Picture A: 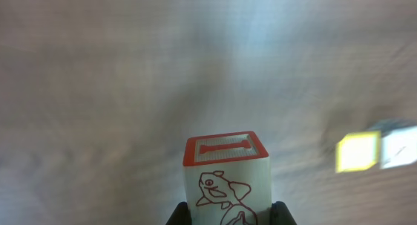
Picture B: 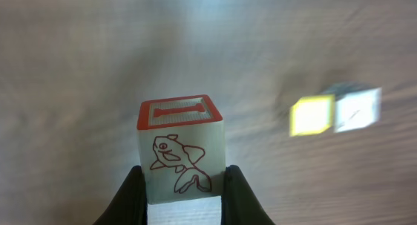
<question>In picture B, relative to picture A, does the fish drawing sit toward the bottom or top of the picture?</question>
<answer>Top.</answer>
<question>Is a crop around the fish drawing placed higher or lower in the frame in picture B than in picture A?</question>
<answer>Higher.</answer>
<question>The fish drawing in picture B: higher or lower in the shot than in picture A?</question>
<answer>Higher.</answer>
